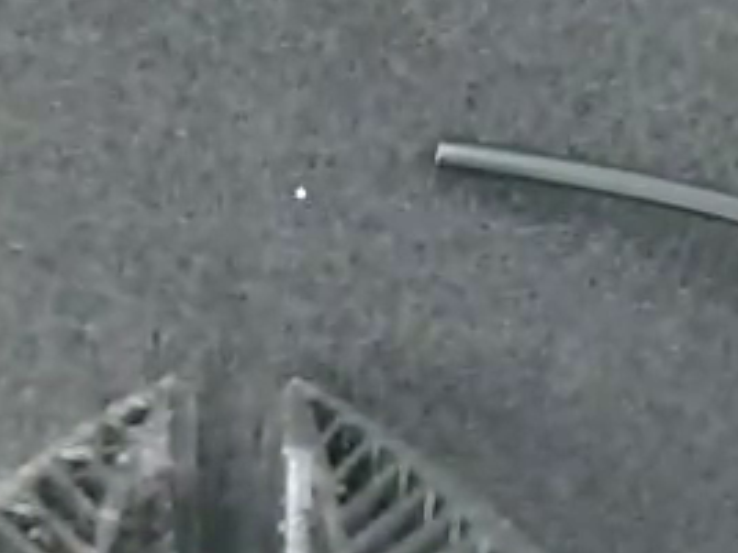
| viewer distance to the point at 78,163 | 132 millimetres |
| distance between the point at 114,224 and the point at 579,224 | 52 millimetres |
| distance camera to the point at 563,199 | 141 millimetres |
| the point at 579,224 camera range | 141 millimetres |
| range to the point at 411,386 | 137 millimetres |
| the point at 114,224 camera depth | 133 millimetres |
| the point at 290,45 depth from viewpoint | 136 millimetres |
